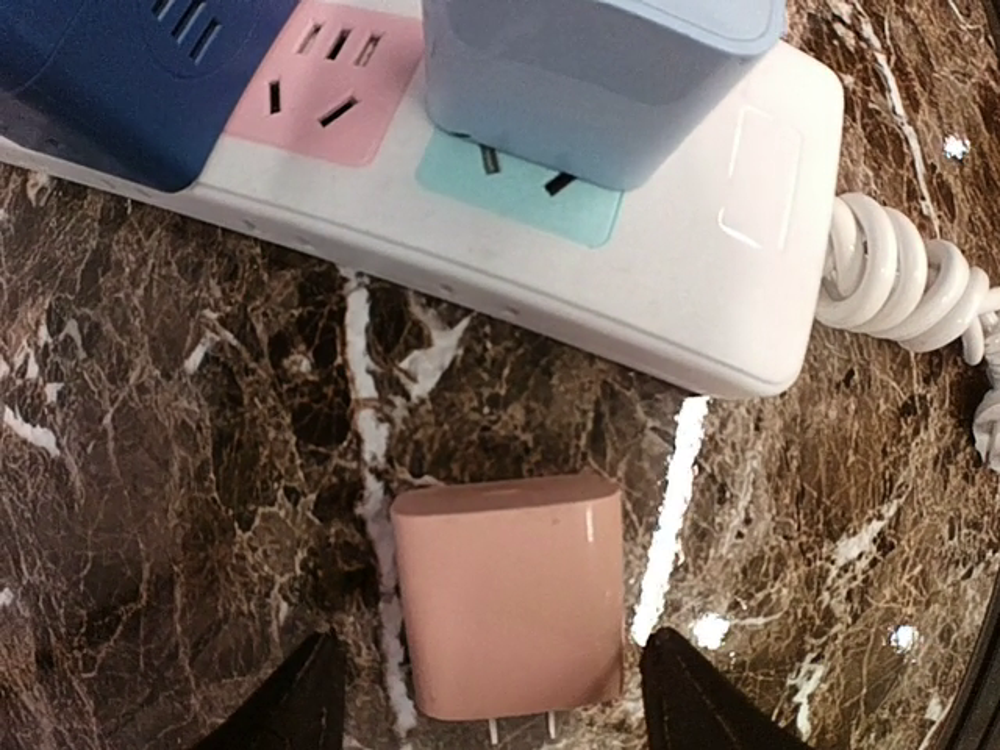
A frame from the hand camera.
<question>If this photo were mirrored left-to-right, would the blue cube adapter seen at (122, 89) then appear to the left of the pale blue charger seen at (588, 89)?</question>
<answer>no</answer>
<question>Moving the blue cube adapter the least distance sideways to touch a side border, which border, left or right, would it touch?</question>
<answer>left</answer>
